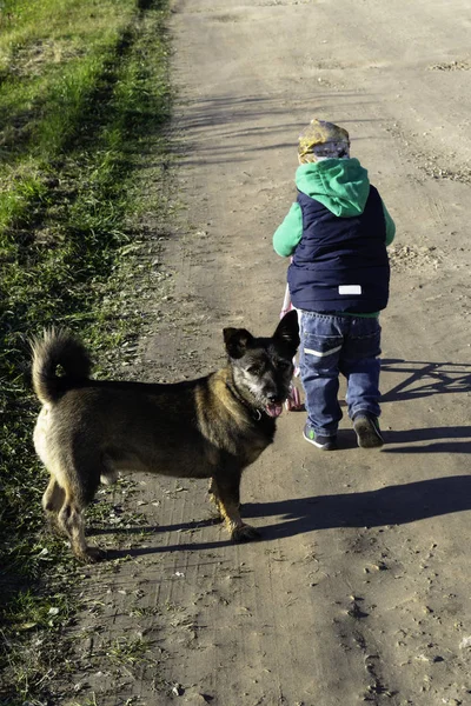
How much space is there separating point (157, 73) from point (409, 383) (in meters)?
12.3

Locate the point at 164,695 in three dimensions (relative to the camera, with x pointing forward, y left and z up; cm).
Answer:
(376, 28, -137)

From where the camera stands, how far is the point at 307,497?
5.24 m

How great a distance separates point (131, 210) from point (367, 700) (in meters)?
7.55

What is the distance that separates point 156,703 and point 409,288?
5.04m

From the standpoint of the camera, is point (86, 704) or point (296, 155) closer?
point (86, 704)

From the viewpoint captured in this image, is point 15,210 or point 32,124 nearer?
point 15,210

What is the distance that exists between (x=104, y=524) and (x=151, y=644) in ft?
3.67

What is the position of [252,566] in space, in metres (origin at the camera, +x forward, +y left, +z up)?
(4.66, -0.08, -1.06)

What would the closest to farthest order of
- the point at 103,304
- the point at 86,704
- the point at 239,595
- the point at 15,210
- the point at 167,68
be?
the point at 86,704
the point at 239,595
the point at 103,304
the point at 15,210
the point at 167,68

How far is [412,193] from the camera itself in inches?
409

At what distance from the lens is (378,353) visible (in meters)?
5.73

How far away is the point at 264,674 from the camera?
3855 millimetres

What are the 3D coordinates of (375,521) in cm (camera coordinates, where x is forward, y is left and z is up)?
(492, -73, -88)

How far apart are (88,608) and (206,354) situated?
298 centimetres

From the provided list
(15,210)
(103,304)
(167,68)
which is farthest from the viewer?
(167,68)

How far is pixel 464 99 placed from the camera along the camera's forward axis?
14266mm

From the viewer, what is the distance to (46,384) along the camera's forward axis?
479 centimetres

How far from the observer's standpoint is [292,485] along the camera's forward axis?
5379 mm

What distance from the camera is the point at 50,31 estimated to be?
21500 millimetres

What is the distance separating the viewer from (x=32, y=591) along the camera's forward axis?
4508 millimetres

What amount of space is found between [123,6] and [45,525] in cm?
2153
